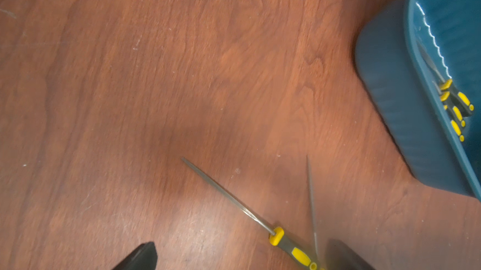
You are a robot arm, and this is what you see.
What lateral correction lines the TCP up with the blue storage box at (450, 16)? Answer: 0.262 m to the right, roughly.
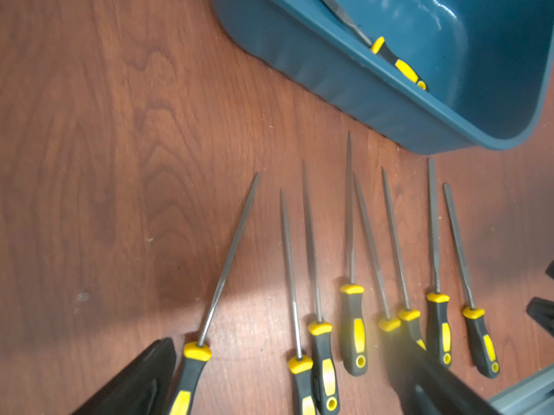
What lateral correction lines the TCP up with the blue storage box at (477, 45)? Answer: 0.179 m to the right, roughly.
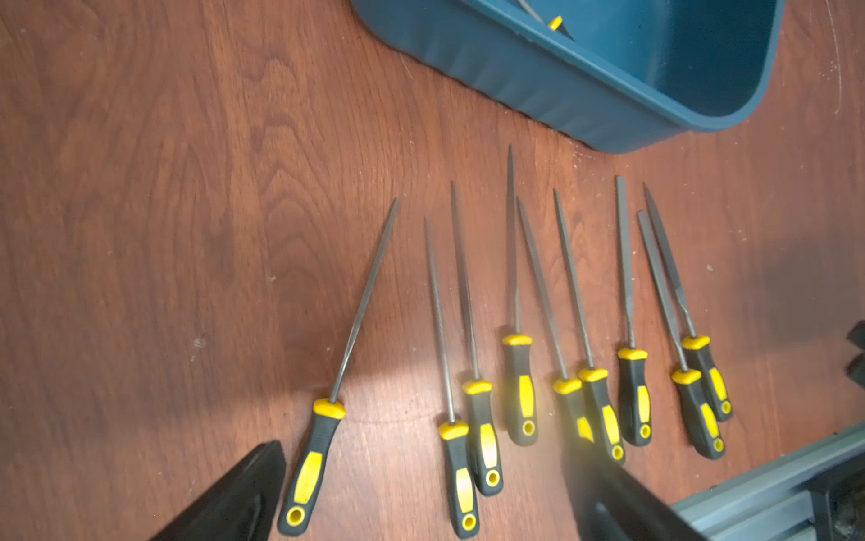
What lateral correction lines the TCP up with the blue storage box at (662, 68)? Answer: 0.172 m to the right, roughly.
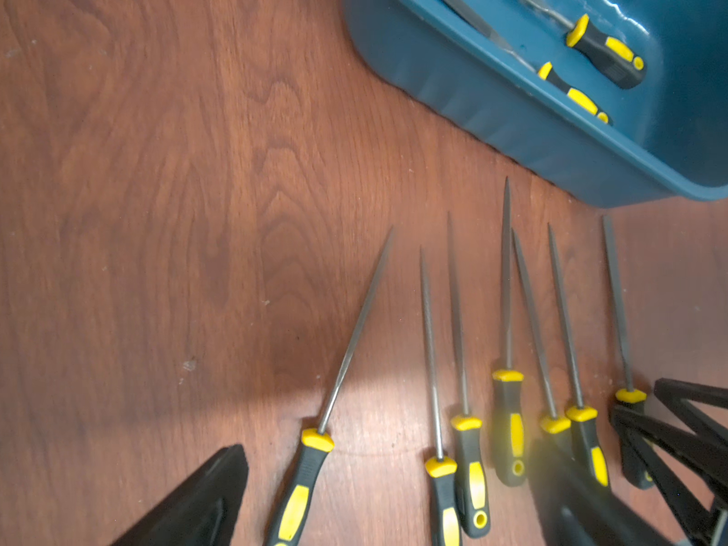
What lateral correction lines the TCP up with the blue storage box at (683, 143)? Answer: 0.193 m to the right, roughly.
